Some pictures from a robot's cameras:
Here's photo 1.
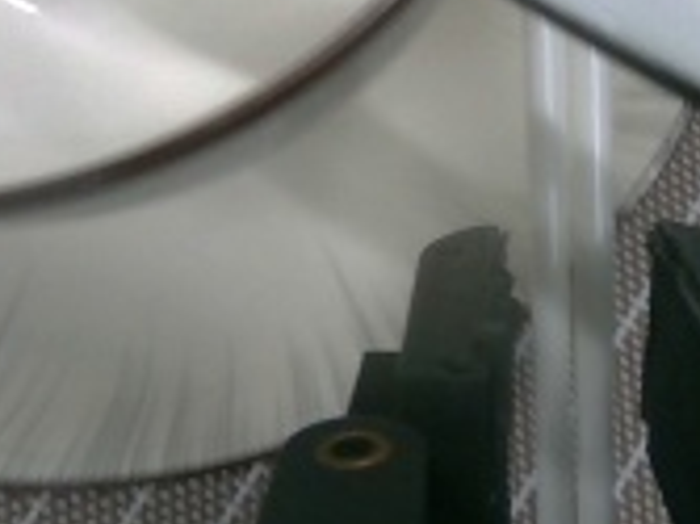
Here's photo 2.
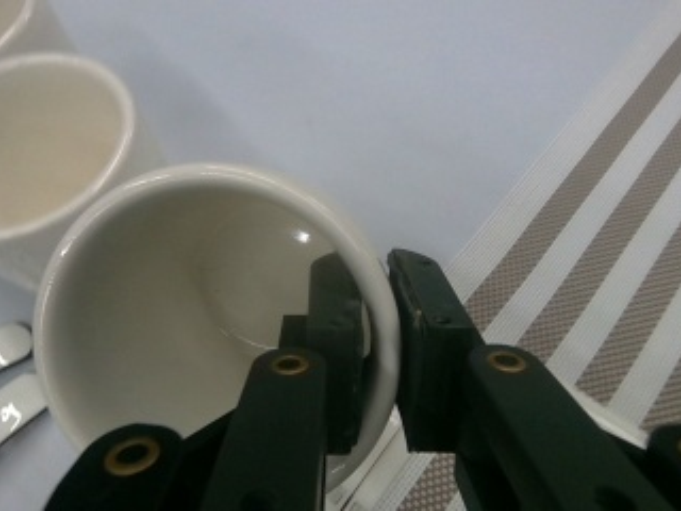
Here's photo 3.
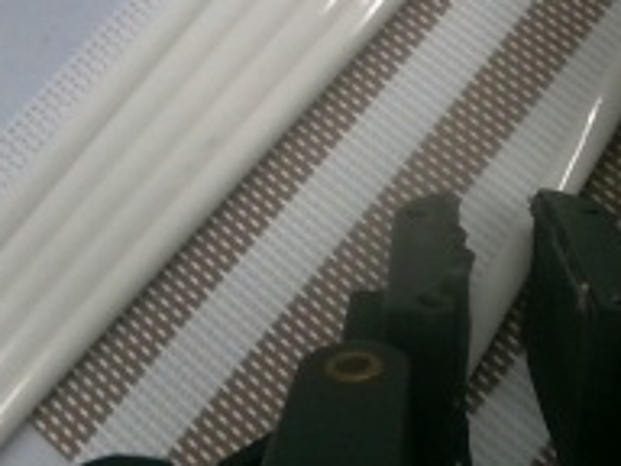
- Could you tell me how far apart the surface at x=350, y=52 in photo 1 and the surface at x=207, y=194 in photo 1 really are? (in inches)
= 2.7
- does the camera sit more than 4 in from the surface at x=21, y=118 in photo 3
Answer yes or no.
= yes
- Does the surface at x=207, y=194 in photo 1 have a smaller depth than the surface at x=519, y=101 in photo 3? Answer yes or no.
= no
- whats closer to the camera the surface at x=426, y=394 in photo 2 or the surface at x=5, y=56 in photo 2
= surface at x=426, y=394 in photo 2
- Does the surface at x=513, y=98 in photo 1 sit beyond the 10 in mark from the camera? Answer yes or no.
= no
